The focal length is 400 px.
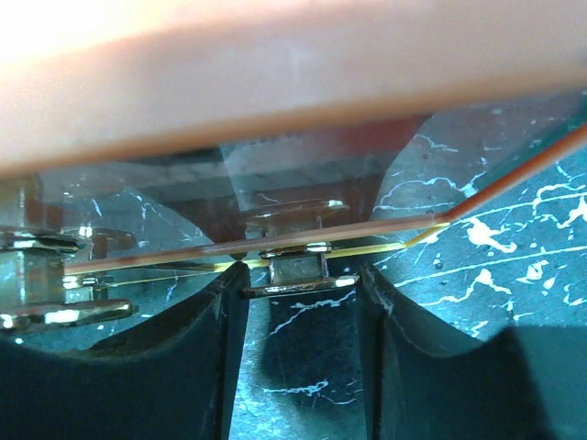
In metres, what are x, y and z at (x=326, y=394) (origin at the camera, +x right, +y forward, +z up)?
(0.014, 0.162, -0.072)

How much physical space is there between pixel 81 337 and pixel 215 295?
0.364 ft

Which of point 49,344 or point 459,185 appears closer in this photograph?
point 459,185

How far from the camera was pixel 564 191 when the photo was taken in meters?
0.159

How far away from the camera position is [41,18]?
58 millimetres

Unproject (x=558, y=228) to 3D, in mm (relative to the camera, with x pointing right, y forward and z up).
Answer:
(110, 157, -4)

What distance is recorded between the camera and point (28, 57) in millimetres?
57

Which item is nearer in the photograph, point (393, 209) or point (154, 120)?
point (154, 120)

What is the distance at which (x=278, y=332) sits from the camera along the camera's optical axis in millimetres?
169

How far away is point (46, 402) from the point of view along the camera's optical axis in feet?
0.140

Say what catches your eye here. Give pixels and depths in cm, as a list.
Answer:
- small metal knob (298,270): 13.8 cm

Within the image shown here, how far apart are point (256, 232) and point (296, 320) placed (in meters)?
0.068

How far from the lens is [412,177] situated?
81 millimetres

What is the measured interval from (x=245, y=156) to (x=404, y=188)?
0.136 ft

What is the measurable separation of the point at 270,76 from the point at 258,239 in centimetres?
7.3

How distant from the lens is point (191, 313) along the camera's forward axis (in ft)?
0.309

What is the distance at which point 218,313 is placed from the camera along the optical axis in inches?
3.89

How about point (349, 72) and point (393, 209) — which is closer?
point (349, 72)
